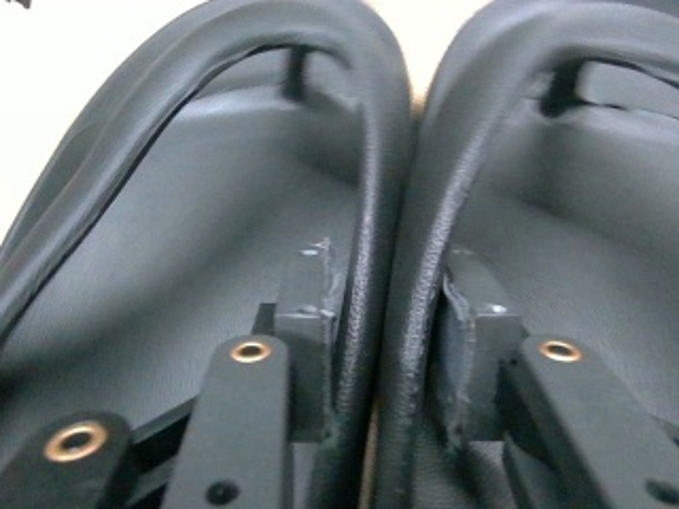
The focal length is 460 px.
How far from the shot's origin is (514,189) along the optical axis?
14.6cm

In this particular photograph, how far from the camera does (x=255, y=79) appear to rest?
0.557 feet

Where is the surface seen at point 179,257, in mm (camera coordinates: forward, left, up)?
(146, 51, -1)

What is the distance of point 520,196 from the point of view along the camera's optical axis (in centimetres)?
14.4

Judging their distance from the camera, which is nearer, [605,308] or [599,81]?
[605,308]

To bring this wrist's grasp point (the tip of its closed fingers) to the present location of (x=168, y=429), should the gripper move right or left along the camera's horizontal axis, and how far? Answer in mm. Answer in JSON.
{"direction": "left", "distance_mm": 33}

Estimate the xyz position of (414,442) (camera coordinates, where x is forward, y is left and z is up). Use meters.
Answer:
(0.082, -0.013, -0.033)

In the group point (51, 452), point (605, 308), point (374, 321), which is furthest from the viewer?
point (605, 308)

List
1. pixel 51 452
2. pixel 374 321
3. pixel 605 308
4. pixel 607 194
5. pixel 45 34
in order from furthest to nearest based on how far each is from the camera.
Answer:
pixel 45 34
pixel 607 194
pixel 605 308
pixel 374 321
pixel 51 452

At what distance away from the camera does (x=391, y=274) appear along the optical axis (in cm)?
9.3

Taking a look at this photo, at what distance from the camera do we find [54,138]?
20.9 centimetres

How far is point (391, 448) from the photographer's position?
81 mm

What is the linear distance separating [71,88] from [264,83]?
120 millimetres

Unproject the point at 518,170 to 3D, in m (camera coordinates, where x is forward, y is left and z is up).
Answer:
(0.151, -0.059, 0.028)

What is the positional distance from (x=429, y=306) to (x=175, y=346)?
0.081 m

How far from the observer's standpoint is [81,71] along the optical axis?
230 millimetres

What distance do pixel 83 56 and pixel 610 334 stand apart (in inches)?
10.39

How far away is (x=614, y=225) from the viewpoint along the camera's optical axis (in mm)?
135

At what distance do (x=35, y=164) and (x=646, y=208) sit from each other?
23.9cm

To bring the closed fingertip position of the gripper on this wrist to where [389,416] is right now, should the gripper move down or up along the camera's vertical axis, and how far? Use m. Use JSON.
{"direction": "down", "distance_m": 0.021}

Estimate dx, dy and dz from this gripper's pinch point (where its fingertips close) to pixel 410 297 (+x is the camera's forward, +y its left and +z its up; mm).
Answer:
(-26, -4, 0)

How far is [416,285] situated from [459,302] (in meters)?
0.010

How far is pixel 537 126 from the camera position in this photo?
16.1cm

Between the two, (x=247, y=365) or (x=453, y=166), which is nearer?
(x=247, y=365)

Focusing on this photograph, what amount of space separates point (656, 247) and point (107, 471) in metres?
0.142

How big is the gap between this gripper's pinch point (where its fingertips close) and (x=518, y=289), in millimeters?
39

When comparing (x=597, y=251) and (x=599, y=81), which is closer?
(x=597, y=251)
